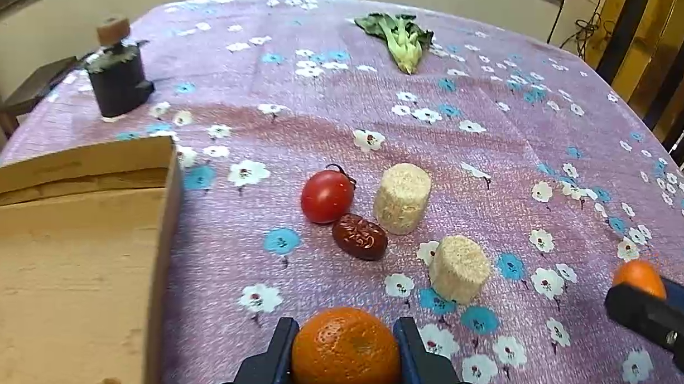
Suppose the tomato seen at (326,197) stays put and the brown knob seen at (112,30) gets nudged away from it. Seen from the camera, does the brown knob slide right or left?

Left.

A person facing the same way as the camera: which side of the tomato seen at (326,197) is the brown knob on for them, left or right?

Left.

Sweeping your gaze down the frame from its upper edge, which would you notice first, the brown knob or the tomato seen at (326,197)?

The brown knob.

